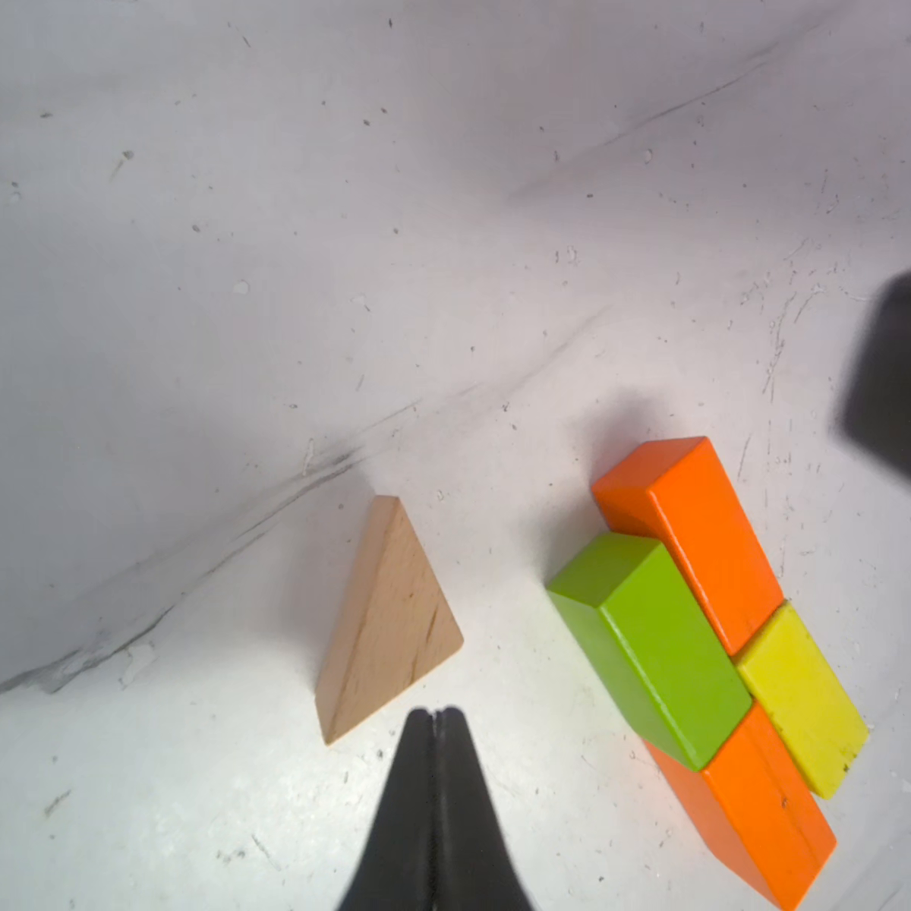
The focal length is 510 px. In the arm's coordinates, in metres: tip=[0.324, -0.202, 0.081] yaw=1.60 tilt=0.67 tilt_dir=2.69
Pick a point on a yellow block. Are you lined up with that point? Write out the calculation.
Yellow block: pixel (805, 694)
Spot straight below the gripper: (394, 683)
Offset right in the picture ≈ 0.141 m
Offset up in the picture ≈ -0.017 m
Picture right, in the arm's axes = (cos(yaw), sin(yaw)) = (cos(1.60), sin(1.60)) = (-0.029, 1.000)
Picture up, in the arm's axes = (-sin(yaw), cos(yaw)) = (-1.000, -0.029)
Move = offset right * picture right + offset up * picture up = 0.141 * (-0.029, 1.000) + (-0.017) * (-1.000, -0.029) = (0.013, 0.141) m
Target = tip + move = (0.324, -0.202) + (0.013, 0.141) = (0.337, -0.061) m
Distance to move = sqrt(0.013^2 + 0.141^2) = 0.142 m
Lined up (within 0.02 m)? 0.142 >= 0.02, so no
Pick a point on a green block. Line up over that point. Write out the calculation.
Green block: pixel (653, 638)
Spot straight below the gripper: (394, 683)
Offset right in the picture ≈ 0.078 m
Offset up in the picture ≈ 0.005 m
Picture right, in the arm's axes = (cos(yaw), sin(yaw)) = (cos(1.60), sin(1.60)) = (-0.029, 1.000)
Picture up, in the arm's axes = (-sin(yaw), cos(yaw)) = (-1.000, -0.029)
Move = offset right * picture right + offset up * picture up = 0.078 * (-0.029, 1.000) + 0.005 * (-1.000, -0.029) = (-0.007, 0.078) m
Target = tip + move = (0.324, -0.202) + (-0.007, 0.078) = (0.317, -0.124) m
Distance to move = sqrt((-0.007)^2 + 0.078^2) = 0.078 m
Lined up to begin with (within 0.02 m)? 0.078 >= 0.02, so no
